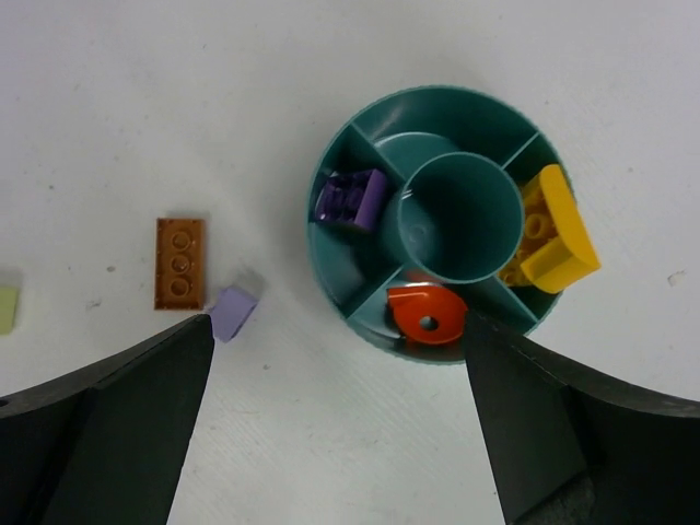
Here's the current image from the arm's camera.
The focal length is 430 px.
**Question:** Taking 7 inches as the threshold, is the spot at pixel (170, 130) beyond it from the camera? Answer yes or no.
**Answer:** yes

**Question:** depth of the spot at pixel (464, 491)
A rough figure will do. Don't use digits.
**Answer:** thirteen inches

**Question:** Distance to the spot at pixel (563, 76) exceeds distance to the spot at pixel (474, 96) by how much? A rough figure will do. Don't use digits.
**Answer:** four inches

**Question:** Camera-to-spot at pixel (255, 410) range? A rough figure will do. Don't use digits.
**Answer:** twelve inches

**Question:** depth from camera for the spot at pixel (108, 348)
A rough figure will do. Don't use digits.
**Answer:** twelve inches

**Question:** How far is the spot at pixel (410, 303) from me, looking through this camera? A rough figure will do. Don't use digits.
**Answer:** eleven inches

